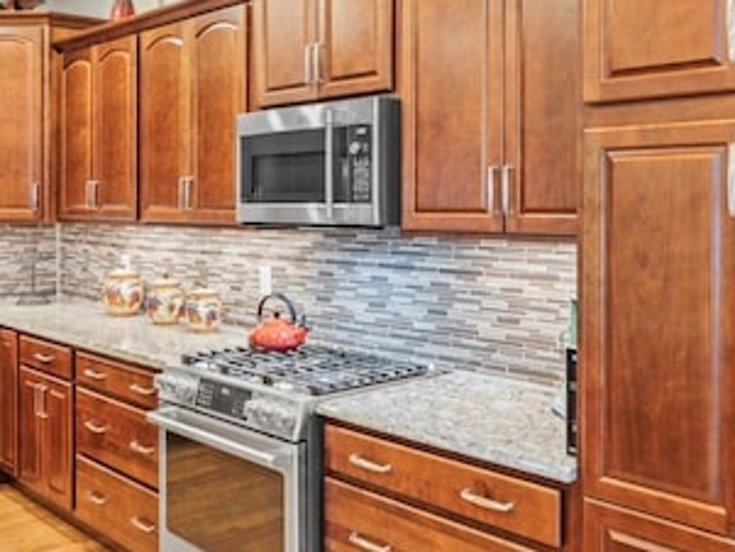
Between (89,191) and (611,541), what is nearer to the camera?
(611,541)

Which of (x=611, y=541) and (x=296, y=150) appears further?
(x=296, y=150)

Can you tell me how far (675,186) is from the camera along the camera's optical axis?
1.75 metres

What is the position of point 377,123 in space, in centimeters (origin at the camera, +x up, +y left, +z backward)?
(48, -3, -270)

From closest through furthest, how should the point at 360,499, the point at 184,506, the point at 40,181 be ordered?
the point at 360,499
the point at 184,506
the point at 40,181

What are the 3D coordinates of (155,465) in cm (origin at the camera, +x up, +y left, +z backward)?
(-69, 78, -323)

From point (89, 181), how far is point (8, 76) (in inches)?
30.4

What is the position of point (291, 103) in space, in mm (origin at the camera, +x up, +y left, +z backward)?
(610, 270, -3060)

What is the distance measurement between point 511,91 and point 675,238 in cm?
83

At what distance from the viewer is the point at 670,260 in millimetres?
1764

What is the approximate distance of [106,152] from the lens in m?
4.21

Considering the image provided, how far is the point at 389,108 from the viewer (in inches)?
107

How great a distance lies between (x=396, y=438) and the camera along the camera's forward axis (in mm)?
2314

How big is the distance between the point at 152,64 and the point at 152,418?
1.69 m

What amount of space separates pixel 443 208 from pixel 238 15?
1351mm

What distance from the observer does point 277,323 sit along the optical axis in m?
3.22

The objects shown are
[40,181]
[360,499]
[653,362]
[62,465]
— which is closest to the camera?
[653,362]

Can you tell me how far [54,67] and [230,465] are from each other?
9.03 feet

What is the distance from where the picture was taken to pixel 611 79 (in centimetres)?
183

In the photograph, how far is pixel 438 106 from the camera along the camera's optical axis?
2.61 metres

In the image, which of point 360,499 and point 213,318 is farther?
point 213,318

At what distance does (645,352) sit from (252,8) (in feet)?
7.17

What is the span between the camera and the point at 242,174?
322 centimetres
